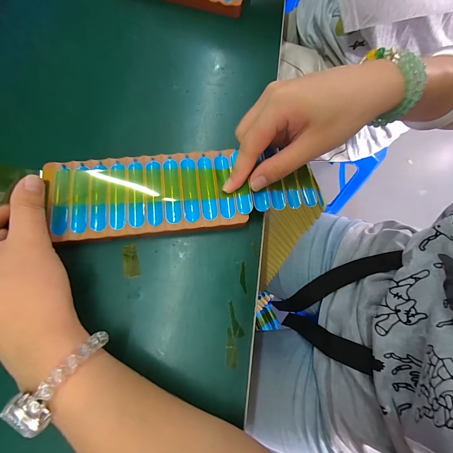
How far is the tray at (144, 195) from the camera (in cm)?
21.7
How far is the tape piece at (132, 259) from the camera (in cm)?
21.5
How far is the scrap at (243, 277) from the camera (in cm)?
21.6
